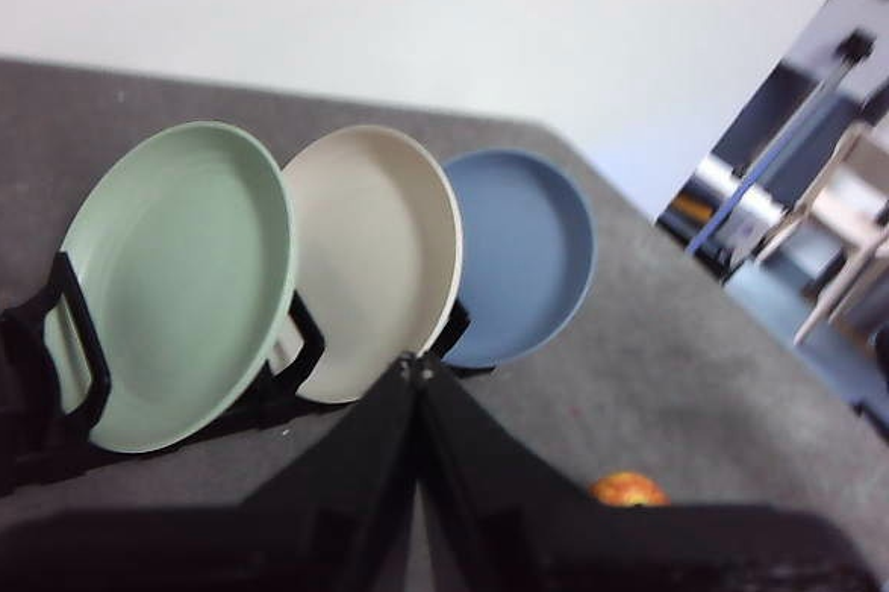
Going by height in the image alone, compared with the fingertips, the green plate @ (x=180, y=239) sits higher.
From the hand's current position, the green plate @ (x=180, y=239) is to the left.
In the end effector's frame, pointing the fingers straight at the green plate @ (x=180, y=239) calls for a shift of 15.1 cm to the left and 8.5 cm down.
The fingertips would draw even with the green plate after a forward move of 29.9 cm.
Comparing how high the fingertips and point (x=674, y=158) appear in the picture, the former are lower.
